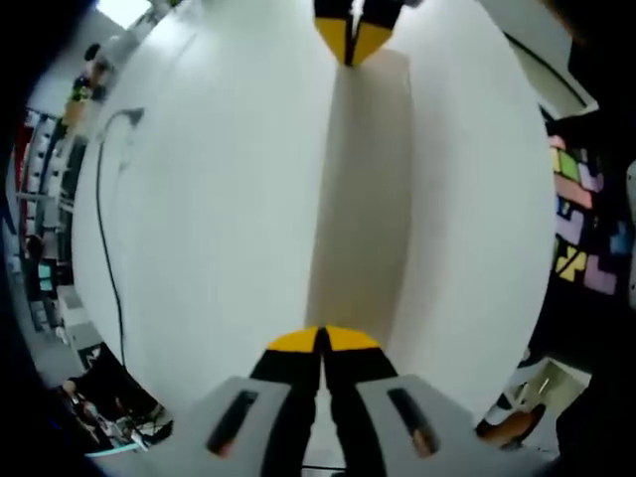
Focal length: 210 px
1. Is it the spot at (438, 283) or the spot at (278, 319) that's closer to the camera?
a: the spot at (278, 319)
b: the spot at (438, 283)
b
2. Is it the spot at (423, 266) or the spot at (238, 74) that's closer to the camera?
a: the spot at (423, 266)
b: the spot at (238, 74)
a
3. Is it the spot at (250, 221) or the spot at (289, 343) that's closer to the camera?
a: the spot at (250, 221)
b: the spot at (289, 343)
b
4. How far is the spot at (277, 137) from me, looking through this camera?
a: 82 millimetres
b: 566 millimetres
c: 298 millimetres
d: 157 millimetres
d
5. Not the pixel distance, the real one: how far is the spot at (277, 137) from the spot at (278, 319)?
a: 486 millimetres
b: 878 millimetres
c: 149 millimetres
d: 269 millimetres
c
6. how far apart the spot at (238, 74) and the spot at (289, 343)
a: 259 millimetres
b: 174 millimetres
a
